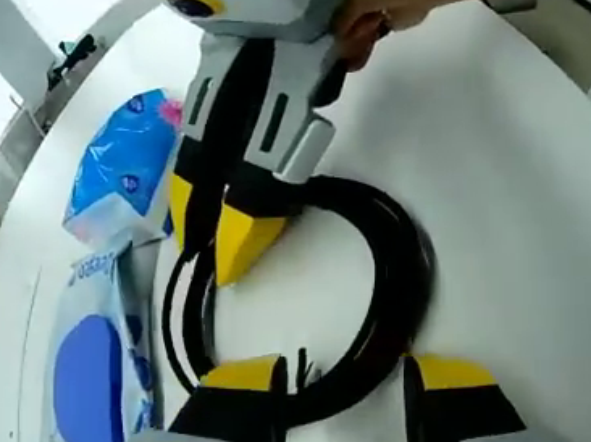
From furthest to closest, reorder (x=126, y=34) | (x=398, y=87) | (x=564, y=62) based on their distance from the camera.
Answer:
1. (x=126, y=34)
2. (x=564, y=62)
3. (x=398, y=87)

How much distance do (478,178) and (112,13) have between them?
2.714 meters

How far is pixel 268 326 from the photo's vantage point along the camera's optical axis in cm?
16.1

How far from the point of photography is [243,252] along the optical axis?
6.46 inches

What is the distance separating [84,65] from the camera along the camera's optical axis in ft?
6.031

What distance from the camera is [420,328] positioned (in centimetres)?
12.7

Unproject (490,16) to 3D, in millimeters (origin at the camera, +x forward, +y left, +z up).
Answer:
(201, -148, 162)

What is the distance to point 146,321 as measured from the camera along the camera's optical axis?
20.5 centimetres

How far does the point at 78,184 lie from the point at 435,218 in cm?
25.8

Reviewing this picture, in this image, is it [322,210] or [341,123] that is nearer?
[322,210]

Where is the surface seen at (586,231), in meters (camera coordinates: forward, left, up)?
(0.106, -0.122, -0.007)

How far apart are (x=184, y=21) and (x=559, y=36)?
1439 mm

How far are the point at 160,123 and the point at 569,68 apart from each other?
1375 millimetres

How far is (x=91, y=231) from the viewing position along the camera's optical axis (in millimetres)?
252

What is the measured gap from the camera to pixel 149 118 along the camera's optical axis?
0.855 feet

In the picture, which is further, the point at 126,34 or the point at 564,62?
the point at 126,34

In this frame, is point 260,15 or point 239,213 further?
point 239,213

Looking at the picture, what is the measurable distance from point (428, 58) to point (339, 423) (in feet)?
0.745

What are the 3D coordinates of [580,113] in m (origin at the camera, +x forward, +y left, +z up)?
(0.129, -0.150, 0.057)

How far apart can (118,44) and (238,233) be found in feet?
4.690

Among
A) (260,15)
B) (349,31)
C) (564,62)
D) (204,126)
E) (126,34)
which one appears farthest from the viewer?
(126,34)

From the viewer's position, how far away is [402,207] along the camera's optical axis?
159 millimetres

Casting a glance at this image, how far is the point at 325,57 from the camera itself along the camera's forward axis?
134mm
